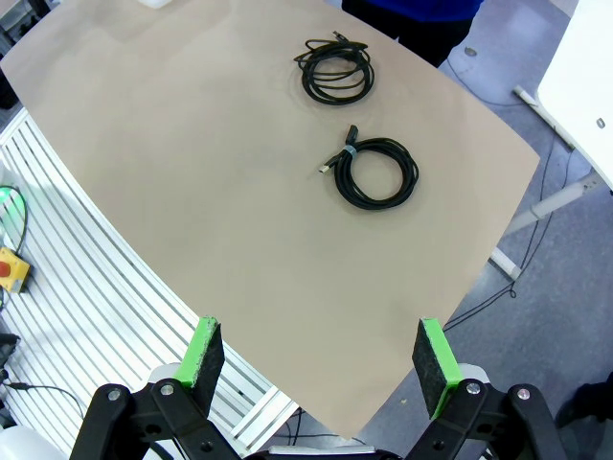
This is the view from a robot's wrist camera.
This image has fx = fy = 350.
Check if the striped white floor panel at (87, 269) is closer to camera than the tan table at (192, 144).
nope

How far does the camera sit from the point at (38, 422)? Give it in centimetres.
Roughly 52.6 centimetres from the viewpoint.

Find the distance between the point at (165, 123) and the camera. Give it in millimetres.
I'd say 531 millimetres.

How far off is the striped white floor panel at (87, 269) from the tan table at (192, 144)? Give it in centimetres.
Best guess: 35.7 centimetres.

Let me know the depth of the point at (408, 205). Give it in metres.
About 0.510 metres from the camera.

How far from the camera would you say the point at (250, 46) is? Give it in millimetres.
Roughly 574 millimetres.

